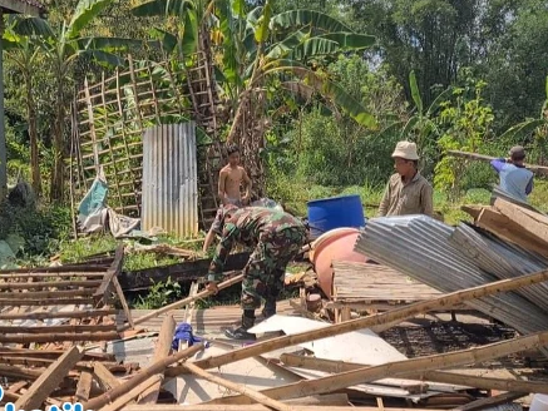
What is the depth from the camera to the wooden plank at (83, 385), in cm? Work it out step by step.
Opposite edges: (87, 371), (80, 402)
Real size across the line of sight ≈ 16.8 cm
Size in pixels = sqrt((87 - 80)^2 + (402 - 371)^2) = 32 px
Focal length ≈ 620 px
Distance from the camera = focal length * real size / size in pixels = 620 * 16.8 / 32 = 325.5 cm
